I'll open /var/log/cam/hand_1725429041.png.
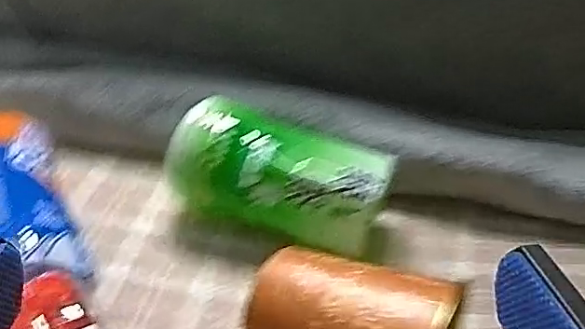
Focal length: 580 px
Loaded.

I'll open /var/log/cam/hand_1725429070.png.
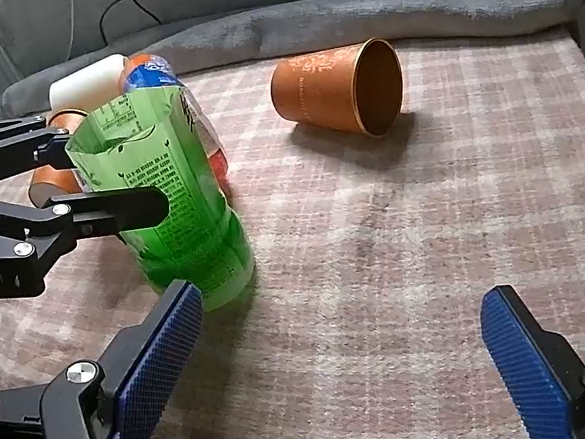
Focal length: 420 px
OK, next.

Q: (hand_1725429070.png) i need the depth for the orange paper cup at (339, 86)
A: 284 millimeters.
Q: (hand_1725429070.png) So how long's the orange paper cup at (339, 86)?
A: 103 millimeters.
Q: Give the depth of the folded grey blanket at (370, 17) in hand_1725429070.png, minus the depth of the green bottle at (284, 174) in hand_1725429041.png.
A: 107 millimeters.
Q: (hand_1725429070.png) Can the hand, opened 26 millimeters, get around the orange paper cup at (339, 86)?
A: No.
